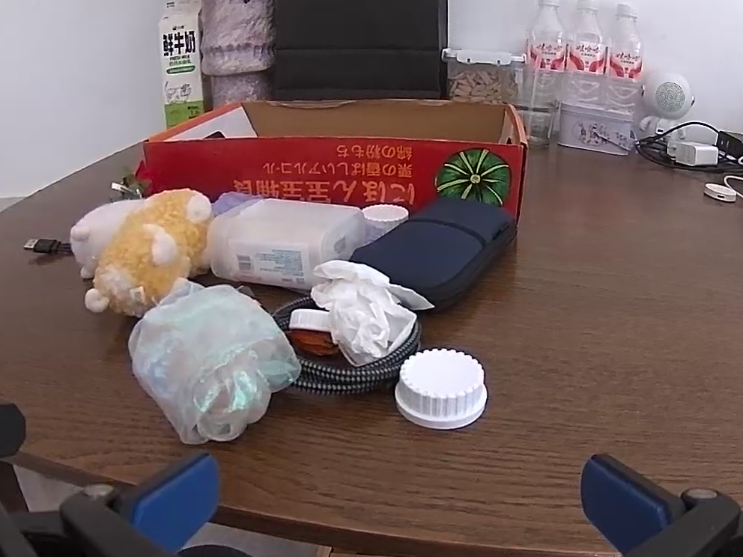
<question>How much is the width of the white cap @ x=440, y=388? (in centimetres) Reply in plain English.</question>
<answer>I'd say 4.0 cm.</answer>
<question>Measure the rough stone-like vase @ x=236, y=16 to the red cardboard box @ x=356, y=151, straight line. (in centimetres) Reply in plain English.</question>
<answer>52.0 cm or so.</answer>
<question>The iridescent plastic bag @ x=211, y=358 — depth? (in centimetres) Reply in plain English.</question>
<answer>20.8 cm or so.</answer>
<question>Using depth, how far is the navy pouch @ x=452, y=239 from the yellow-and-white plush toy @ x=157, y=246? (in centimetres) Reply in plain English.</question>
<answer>Looks like 18.1 cm.</answer>
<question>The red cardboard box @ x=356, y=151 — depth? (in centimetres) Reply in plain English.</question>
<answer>Depth: 42.6 cm.</answer>
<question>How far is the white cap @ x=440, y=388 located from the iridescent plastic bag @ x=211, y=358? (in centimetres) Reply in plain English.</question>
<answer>~9.8 cm</answer>
